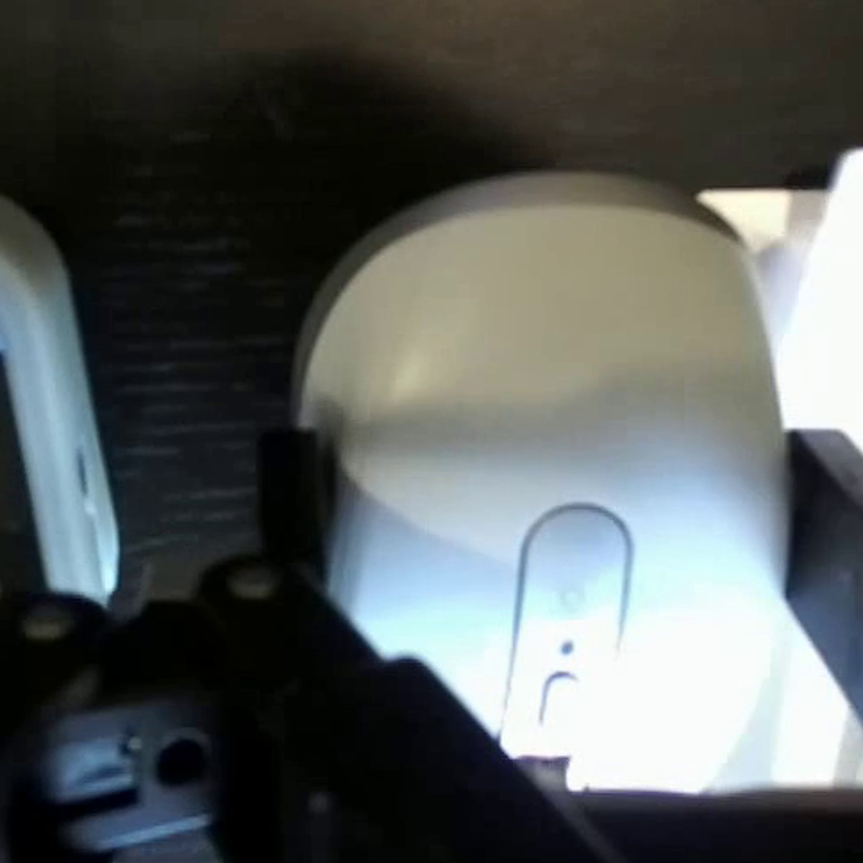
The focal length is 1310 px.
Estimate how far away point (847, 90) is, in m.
0.185
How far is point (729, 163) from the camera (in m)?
0.187
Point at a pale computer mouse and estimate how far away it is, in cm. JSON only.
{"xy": [538, 406], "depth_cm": 15.4}
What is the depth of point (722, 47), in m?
0.182
